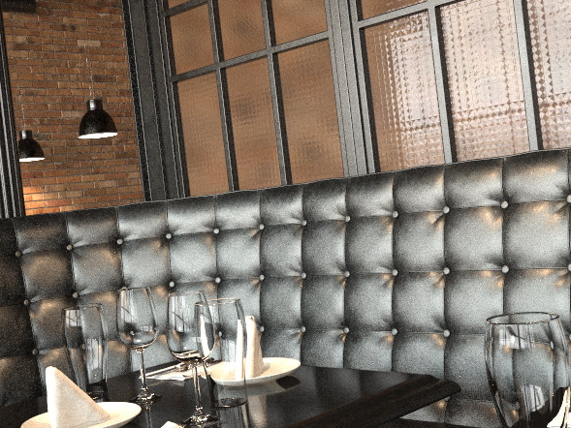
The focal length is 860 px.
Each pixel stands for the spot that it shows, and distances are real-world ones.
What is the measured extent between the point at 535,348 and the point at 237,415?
705 millimetres

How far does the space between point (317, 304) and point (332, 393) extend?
1009 mm

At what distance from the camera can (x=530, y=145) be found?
2.76 metres

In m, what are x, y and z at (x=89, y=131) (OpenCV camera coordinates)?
(-1.39, -0.59, 6.04)

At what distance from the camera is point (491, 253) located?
235 centimetres

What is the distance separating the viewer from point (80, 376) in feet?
6.27

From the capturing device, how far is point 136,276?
304 centimetres

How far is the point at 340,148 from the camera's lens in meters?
3.27

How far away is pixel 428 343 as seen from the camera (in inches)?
96.4

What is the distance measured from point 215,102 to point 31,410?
6.89 ft

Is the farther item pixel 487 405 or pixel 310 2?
pixel 310 2

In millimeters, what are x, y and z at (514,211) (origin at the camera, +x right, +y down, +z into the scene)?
(605, -6, 2318)

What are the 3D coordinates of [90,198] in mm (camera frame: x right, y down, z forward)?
(-1951, -160, 8512)

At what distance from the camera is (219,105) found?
370 centimetres

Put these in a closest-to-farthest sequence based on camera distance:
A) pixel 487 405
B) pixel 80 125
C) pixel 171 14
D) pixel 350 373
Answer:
pixel 350 373, pixel 487 405, pixel 171 14, pixel 80 125

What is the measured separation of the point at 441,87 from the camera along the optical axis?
2957 millimetres

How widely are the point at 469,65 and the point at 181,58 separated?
4.80ft

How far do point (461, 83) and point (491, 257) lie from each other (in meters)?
0.80

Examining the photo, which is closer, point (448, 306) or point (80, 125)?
point (448, 306)

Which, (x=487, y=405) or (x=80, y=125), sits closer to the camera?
(x=487, y=405)

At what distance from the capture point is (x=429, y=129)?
302 centimetres

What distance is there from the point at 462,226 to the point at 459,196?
0.09m

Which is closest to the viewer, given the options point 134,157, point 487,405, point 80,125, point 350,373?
point 350,373
